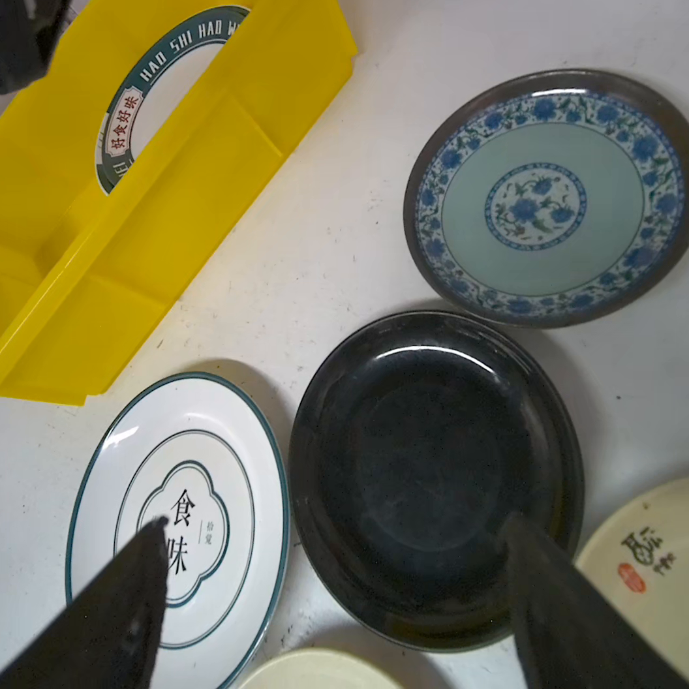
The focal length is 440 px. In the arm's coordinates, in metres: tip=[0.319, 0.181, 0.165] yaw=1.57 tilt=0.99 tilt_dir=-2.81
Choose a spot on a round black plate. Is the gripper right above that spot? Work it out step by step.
Round black plate: at (426, 448)
Where the gripper would land: (474, 530)
Error right in the image ≈ -0.021 m
Error up in the image ≈ 0.037 m
Image right, in the arm's axes = (cos(yaw), sin(yaw)) = (cos(1.57), sin(1.57)) = (0.001, 1.000)
Image up, in the arm's axes = (-sin(yaw), cos(yaw)) = (-1.000, 0.001)
Move = error right × image right + error up × image up = -0.021 × (0.001, 1.000) + 0.037 × (-1.000, 0.001) = (-0.037, -0.021) m
Goal = tip + move = (0.319, 0.181) + (-0.037, -0.021) = (0.282, 0.160) m
Length of the move = √((-0.037)² + (-0.021)²) = 0.043 m
Lined up (within 0.02 m)? 0.043 ≥ 0.02, so no
